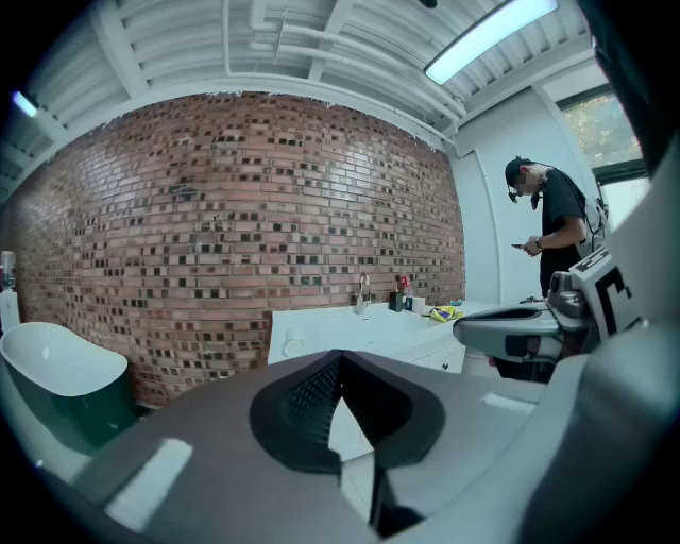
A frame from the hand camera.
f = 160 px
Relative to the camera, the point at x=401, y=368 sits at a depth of 3.0 in.
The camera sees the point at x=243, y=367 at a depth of 30.2 in.
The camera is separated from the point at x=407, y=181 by 47.6 in.
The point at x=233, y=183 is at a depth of 29.9 in.
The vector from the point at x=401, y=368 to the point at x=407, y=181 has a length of 59.3 in.
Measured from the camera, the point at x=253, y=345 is 31.3 in away.
